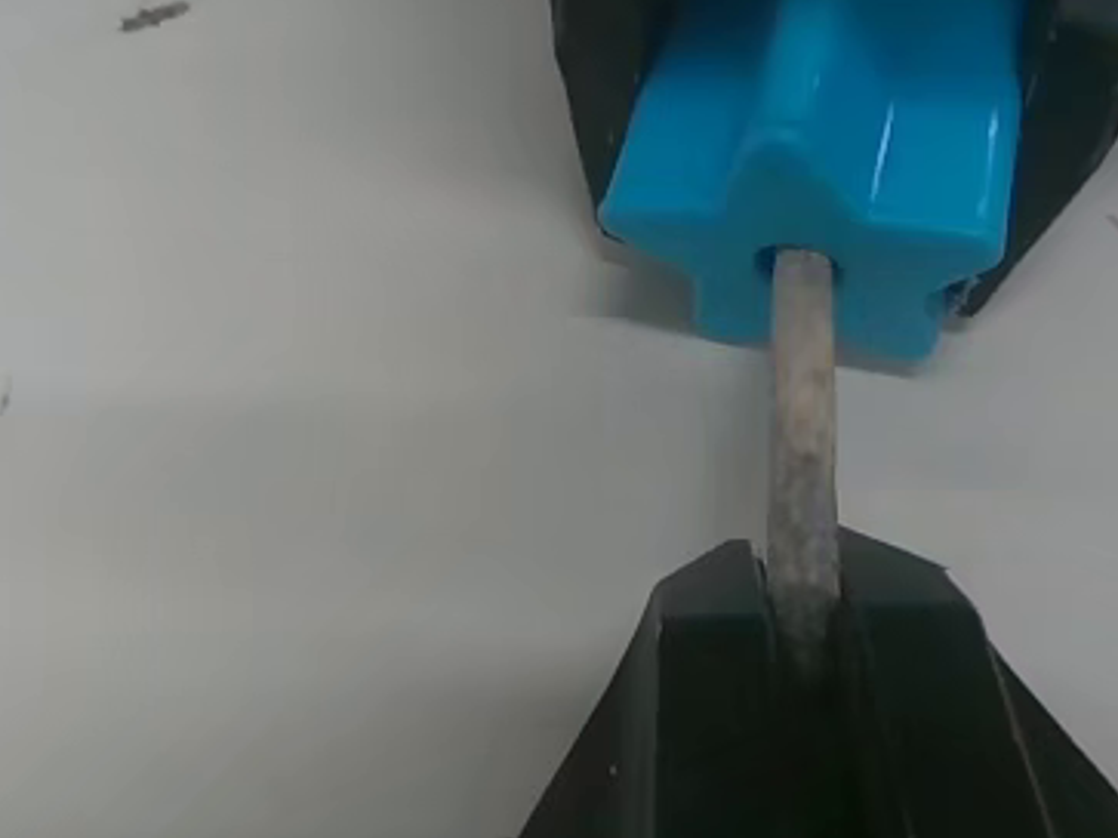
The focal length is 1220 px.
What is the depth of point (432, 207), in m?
0.124
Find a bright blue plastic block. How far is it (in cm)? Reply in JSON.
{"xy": [833, 93], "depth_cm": 9.4}
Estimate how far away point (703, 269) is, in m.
0.106
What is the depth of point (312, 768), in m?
0.103
